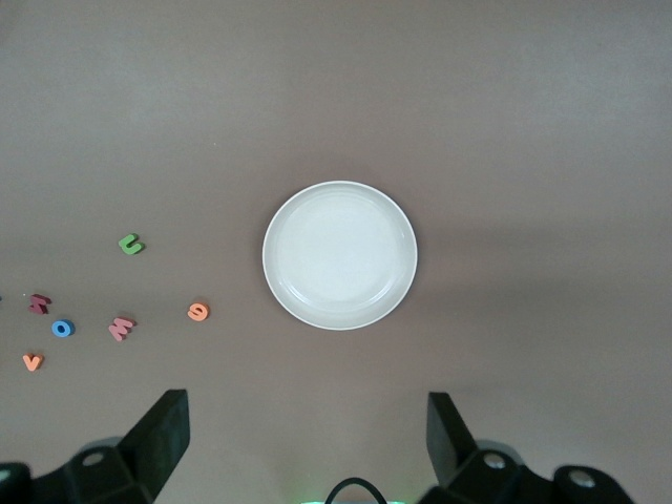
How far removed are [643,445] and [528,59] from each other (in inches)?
23.69

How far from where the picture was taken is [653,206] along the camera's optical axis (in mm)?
531

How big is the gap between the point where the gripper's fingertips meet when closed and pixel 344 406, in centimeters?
47.4

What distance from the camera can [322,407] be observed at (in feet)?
1.990

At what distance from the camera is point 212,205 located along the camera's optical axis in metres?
0.527

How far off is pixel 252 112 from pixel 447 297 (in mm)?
353

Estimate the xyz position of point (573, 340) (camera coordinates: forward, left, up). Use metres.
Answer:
(0.580, -0.338, -0.125)

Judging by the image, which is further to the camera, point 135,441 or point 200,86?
point 200,86

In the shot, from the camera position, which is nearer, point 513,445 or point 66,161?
point 66,161

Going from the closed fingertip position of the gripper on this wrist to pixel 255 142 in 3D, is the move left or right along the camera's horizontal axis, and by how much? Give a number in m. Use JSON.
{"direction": "left", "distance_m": 0.093}

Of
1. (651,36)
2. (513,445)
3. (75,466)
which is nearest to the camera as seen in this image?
(75,466)

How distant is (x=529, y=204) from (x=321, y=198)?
272 mm

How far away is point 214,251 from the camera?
54.4 centimetres

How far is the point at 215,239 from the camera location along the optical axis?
0.539 meters

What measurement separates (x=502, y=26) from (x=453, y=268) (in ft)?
0.985

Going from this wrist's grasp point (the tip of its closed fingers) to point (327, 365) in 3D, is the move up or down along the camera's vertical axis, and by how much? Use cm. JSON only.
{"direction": "down", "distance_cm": 10.3}

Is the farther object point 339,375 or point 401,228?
point 339,375

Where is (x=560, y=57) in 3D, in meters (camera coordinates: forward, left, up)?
(0.485, -0.267, 0.237)

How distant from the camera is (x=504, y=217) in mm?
534

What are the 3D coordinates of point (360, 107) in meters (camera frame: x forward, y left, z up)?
(0.498, -0.027, 0.179)

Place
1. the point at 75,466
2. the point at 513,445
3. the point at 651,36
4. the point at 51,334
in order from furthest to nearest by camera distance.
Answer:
the point at 513,445, the point at 51,334, the point at 651,36, the point at 75,466

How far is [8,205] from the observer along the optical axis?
52.5 cm

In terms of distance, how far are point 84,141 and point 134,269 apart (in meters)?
0.174

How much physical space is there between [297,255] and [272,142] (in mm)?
148

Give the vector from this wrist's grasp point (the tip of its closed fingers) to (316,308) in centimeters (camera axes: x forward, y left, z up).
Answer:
(39.3, 1.9, -1.5)

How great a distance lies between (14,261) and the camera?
545mm

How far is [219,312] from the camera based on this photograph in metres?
0.566
